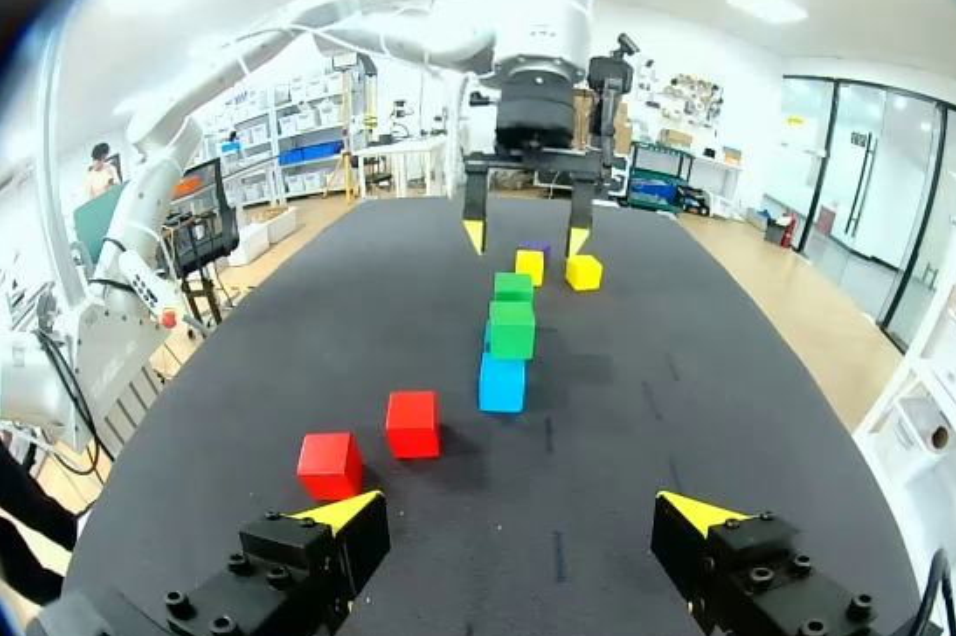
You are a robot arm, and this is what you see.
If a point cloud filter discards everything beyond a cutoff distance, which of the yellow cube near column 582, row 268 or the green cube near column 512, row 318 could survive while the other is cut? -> The green cube
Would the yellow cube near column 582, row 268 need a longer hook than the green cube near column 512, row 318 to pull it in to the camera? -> Yes
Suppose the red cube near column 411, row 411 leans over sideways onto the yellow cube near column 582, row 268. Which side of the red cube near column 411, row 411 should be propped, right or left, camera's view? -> Right
